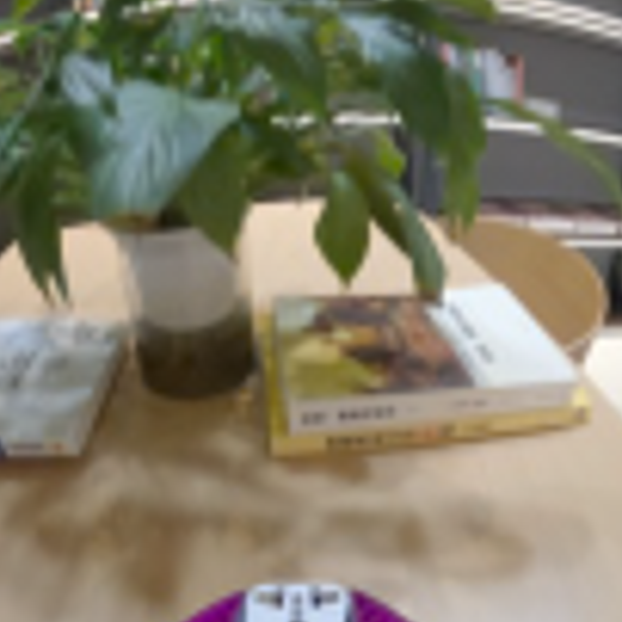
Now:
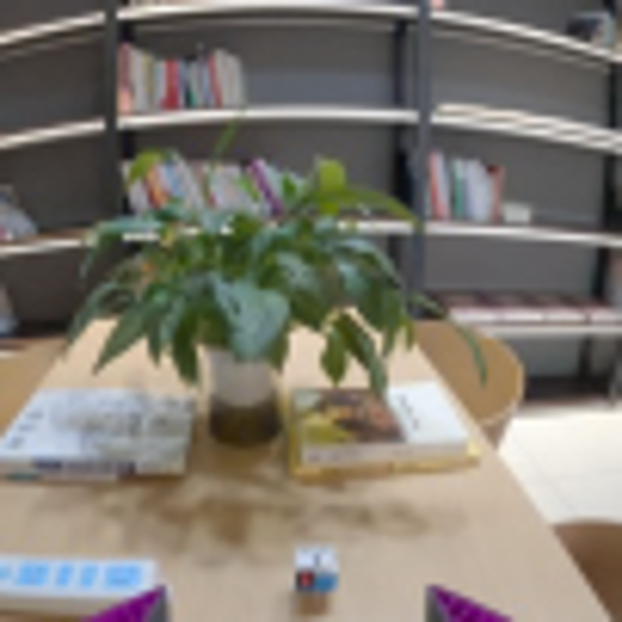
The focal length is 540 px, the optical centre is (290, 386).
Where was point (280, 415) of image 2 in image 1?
[252, 344]
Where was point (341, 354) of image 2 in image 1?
[358, 224]
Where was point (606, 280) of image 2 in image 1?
out of view
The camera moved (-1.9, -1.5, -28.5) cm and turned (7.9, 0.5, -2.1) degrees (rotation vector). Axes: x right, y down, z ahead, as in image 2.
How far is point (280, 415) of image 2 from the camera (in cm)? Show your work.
In image 1: (252, 344)
Lens distortion: small
Without the rotation = (252, 344) rotated by (-7.9, -0.5, 2.1) degrees = (248, 417)
Disparity in x = 248 − 280 = -32 px
Pixels from centre = 248 − 290 = -42 px
Depth = (focal length × move right − pixels from centre × move ahead) / disparity = (540 × (-1.9) − (-42) × (-28.5)) / (-32) = (-1026 − 1197) / (-32) = -2223 / (-32) = 69.5 cm
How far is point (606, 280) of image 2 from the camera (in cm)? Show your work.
In image 1: out of view, so can't triangulate
Estimated depth ≈ 221.2 cm
